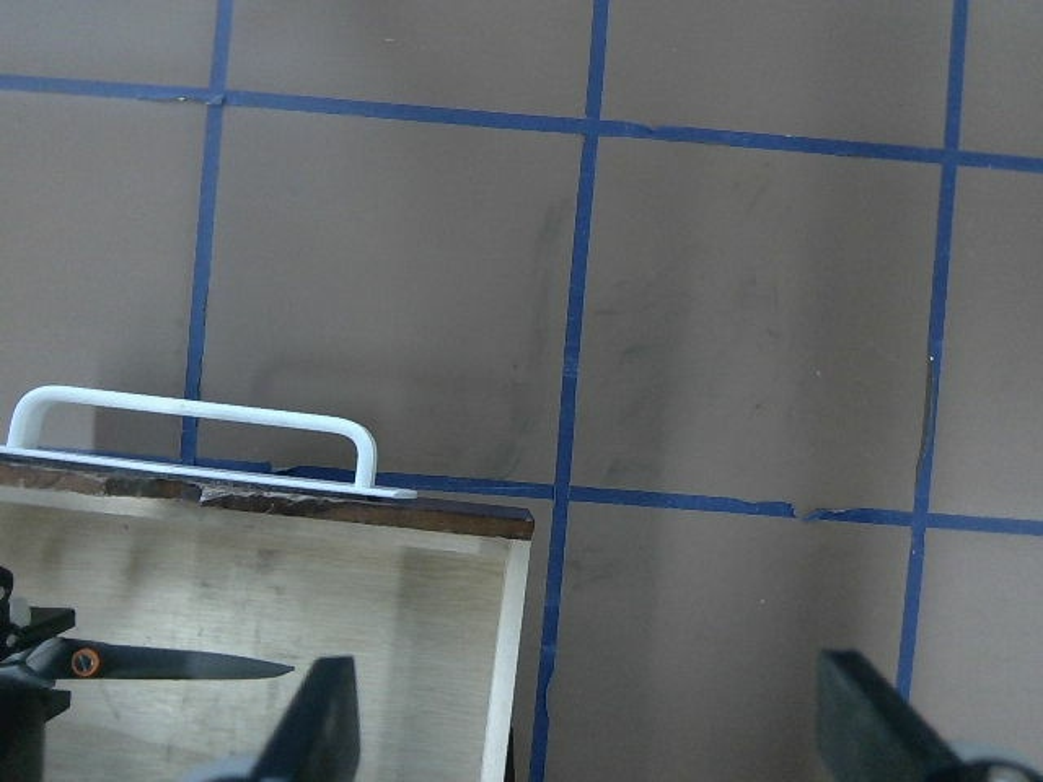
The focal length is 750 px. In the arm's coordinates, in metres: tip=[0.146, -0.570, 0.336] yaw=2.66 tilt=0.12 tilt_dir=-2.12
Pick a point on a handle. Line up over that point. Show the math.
Handle: pixel (26, 419)
Going straight down, the gripper lands at: (541, 495)
Error right in the picture ~ -0.239 m
Error up in the picture ~ 0.054 m
Picture right, in the arm's axes = (cos(yaw), sin(yaw)) = (cos(2.66), sin(2.66)) = (-0.886, 0.463)
Picture up, in the arm's axes = (-sin(yaw), cos(yaw)) = (-0.463, -0.886)
Move = error right * picture right + error up * picture up = -0.239 * (-0.886, 0.463) + 0.054 * (-0.463, -0.886) = (0.187, -0.159) m
Goal = tip + move = (0.146, -0.570) + (0.187, -0.159) = (0.333, -0.729) m
Length of the move = sqrt(0.187**2 + (-0.159)**2) = 0.245 m
Lined up before the move (within 0.02 m)? 0.245 >= 0.02, so no
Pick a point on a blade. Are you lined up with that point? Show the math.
Blade: pixel (62, 658)
Going straight down, the gripper lands at: (541, 495)
Error right in the picture ~ -0.193 m
Error up in the picture ~ -0.040 m
Picture right, in the arm's axes = (cos(yaw), sin(yaw)) = (cos(2.66), sin(2.66)) = (-0.886, 0.463)
Picture up, in the arm's axes = (-sin(yaw), cos(yaw)) = (-0.463, -0.886)
Move = error right * picture right + error up * picture up = -0.193 * (-0.886, 0.463) + (-0.040) * (-0.463, -0.886) = (0.190, -0.054) m
Goal = tip + move = (0.146, -0.570) + (0.190, -0.054) = (0.336, -0.624) m
Length of the move = sqrt(0.190**2 + (-0.054)**2) = 0.198 m
Lined up (within 0.02 m)? 0.198 >= 0.02, so no
